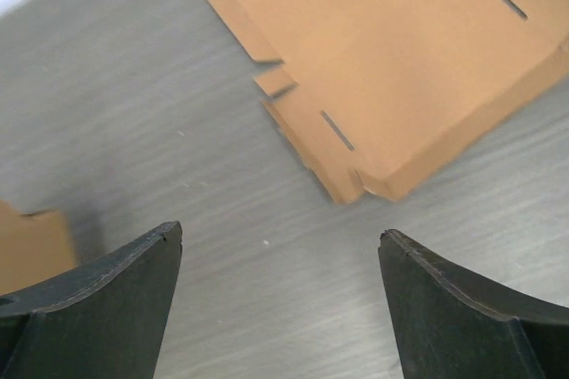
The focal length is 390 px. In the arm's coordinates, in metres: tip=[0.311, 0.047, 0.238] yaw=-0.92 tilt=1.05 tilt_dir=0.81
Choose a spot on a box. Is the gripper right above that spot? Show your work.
Box: at (410, 50)
Where the gripper would land: (349, 245)
Gap right in the picture ~ 0.062 m
Gap up in the picture ~ 0.187 m
Picture right, in the arm's axes = (cos(yaw), sin(yaw)) = (cos(-0.92), sin(-0.92)) = (0.606, -0.796)
Picture up, in the arm's axes = (-sin(yaw), cos(yaw)) = (0.796, 0.606)
Move = gap right * picture right + gap up * picture up = 0.062 * (0.606, -0.796) + 0.187 * (0.796, 0.606) = (0.186, 0.064) m
New position = tip + move = (0.311, 0.047) + (0.186, 0.064) = (0.497, 0.111) m
Length of the move = sqrt(0.186**2 + 0.064**2) = 0.197 m
Lined up (within 0.02 m)? 0.197 >= 0.02, so no
